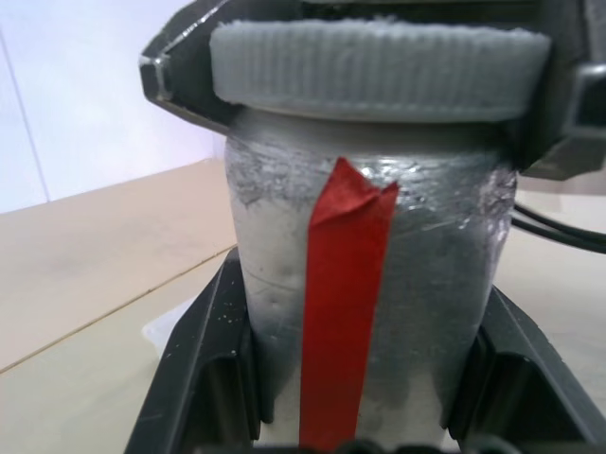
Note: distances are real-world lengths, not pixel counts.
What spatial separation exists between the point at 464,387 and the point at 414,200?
0.036 meters

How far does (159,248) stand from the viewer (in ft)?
1.331

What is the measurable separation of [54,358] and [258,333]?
24.7 centimetres

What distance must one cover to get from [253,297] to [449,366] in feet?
0.112

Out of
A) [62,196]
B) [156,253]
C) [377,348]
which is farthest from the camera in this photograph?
[62,196]

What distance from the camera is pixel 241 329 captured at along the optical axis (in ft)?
0.202

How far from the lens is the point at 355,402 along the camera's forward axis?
0.061m

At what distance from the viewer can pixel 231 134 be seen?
2.41 inches

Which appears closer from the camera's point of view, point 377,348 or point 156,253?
point 377,348

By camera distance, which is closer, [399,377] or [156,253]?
[399,377]

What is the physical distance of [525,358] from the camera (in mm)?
57

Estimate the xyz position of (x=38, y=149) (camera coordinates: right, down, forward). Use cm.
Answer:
(-39.8, -12.1, 55.2)

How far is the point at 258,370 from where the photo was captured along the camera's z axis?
0.066m

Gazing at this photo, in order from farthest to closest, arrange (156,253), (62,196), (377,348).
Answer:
1. (62,196)
2. (156,253)
3. (377,348)

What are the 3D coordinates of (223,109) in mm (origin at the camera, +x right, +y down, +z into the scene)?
(-13, -20, 62)

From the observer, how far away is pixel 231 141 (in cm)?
6.1

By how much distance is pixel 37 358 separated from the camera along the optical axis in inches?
9.53

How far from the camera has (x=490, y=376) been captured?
6.0 centimetres

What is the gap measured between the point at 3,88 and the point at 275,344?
2.102 ft

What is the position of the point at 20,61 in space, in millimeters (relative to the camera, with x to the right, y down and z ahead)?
(-400, -240, 518)

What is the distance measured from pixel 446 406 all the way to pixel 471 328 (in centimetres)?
1.7
